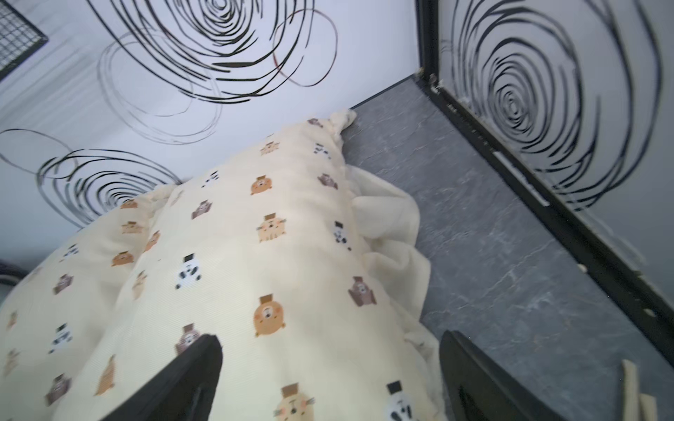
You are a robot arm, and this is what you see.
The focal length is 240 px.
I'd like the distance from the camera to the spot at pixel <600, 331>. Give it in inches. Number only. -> 7.9
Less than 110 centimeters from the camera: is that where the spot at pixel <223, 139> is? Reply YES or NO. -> YES
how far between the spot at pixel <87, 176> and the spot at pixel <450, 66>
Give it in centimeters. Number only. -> 79.3
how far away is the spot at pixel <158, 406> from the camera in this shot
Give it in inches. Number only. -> 2.5
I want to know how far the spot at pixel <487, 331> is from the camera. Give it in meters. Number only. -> 0.230
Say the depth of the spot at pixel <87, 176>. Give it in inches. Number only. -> 20.8
